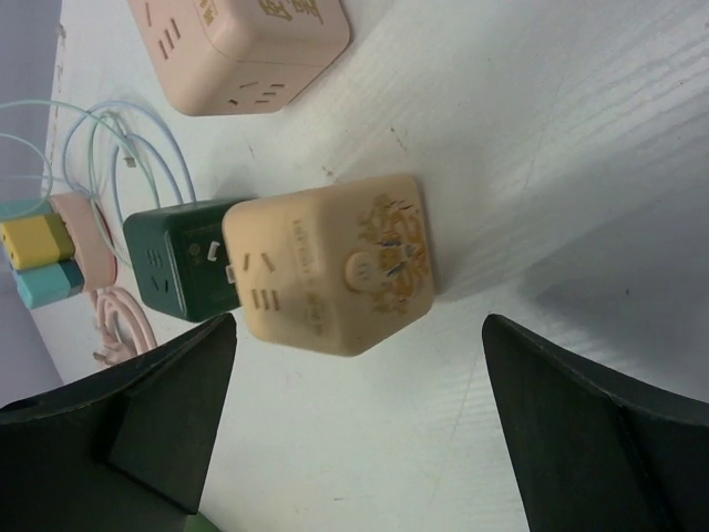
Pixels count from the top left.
Input: Which should a helper touch first if told to work through the objects from right to left in this photo, the yellow plug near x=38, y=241 or the beige adapter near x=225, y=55?
Output: the beige adapter
Input: Split the photo with one vertical cut so the yellow plug and the beige adapter land in different parts: is the beige adapter in the left or right part?
Output: right
Input: If the photo is rotated 90 degrees clockwise, which ends up farther right: the yellow plug or the beige adapter?
Output: the beige adapter
Input: If the gripper ignored the item closer to the image's top edge, which of the beige adapter or the yellow plug would it pick?
Output: the yellow plug
